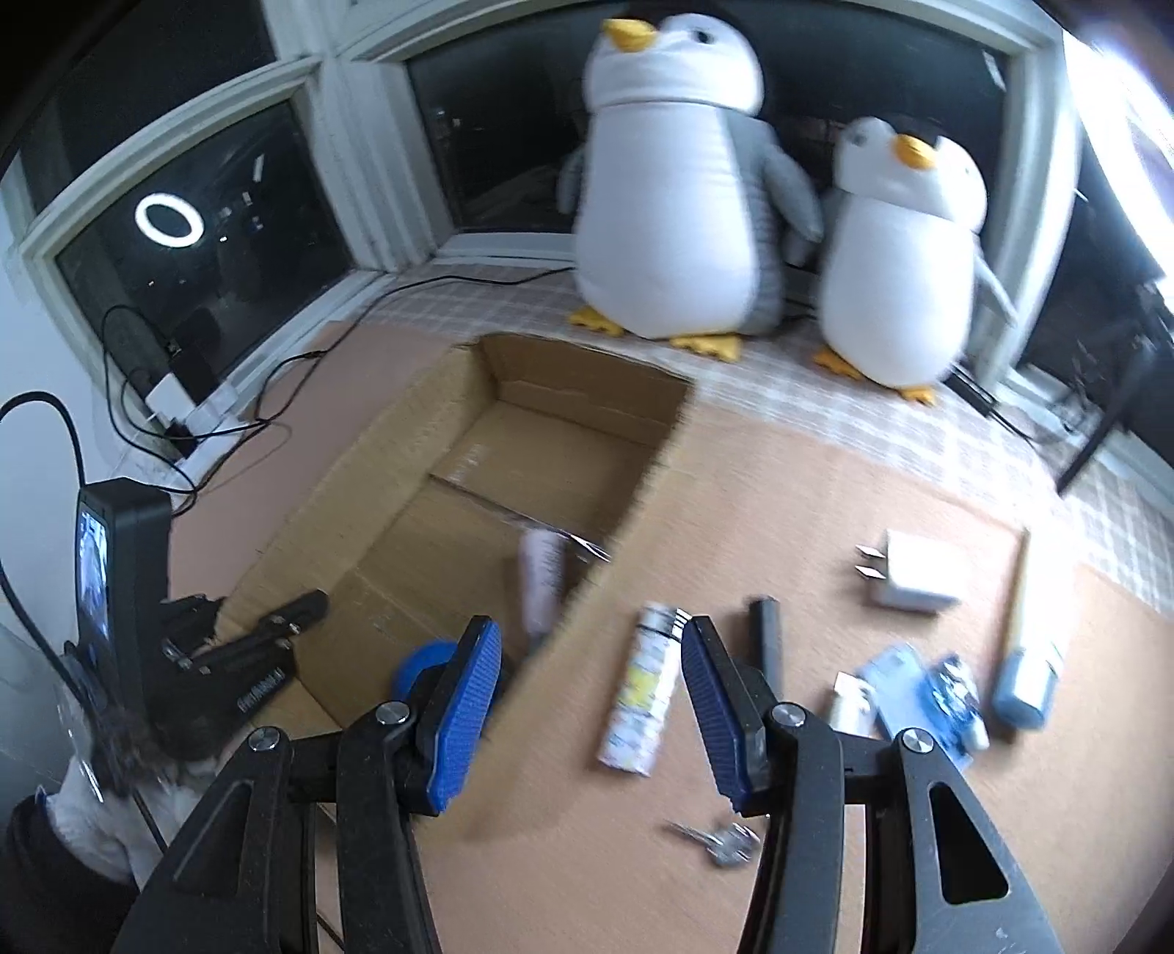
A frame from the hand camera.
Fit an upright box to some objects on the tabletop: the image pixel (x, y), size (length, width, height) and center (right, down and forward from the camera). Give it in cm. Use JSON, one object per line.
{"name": "white power adapter", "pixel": [908, 572], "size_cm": [6.6, 3.7, 2.4], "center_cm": [17.2, 5.1, 19.4]}

